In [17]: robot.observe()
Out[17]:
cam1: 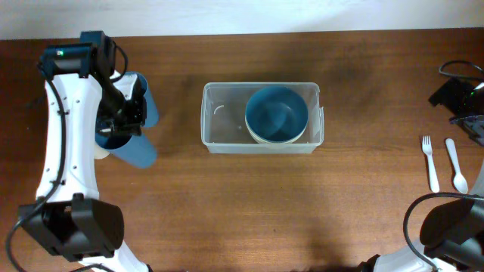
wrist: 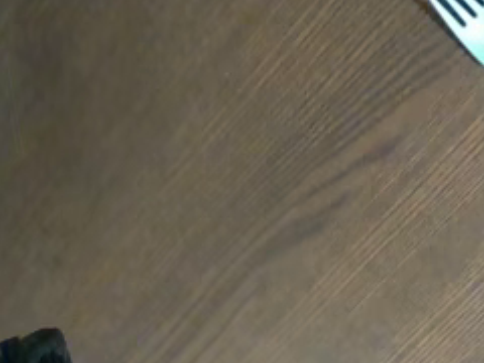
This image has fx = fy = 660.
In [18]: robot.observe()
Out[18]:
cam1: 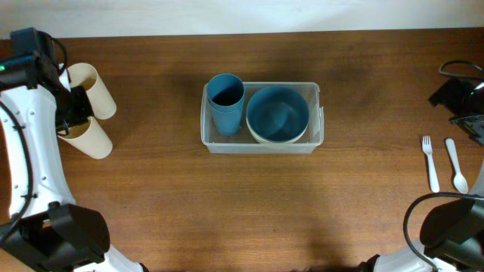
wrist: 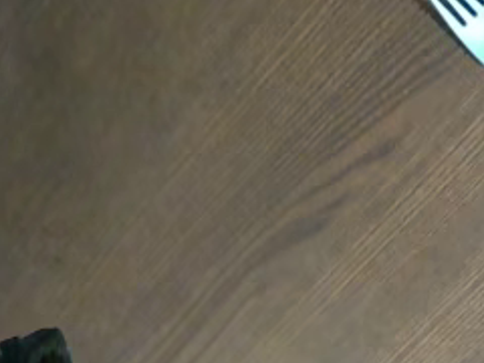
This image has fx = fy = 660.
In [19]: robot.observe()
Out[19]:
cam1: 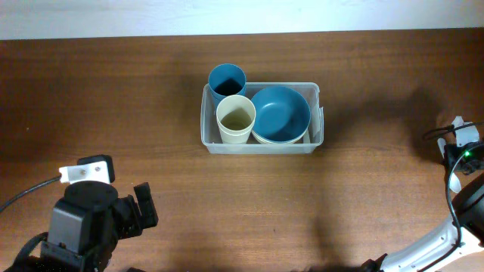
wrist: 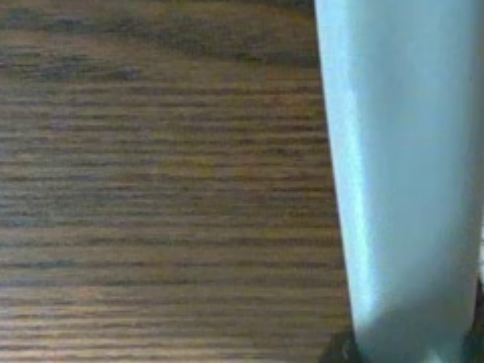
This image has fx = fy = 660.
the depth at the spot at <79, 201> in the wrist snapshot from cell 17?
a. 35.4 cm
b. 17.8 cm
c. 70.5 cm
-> a
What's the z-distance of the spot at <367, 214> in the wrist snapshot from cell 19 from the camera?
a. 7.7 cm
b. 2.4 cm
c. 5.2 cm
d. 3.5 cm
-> a
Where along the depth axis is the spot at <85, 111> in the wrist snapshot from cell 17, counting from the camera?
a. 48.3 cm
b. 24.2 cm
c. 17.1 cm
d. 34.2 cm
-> d
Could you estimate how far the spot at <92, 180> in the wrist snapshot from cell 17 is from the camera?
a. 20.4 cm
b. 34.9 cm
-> b
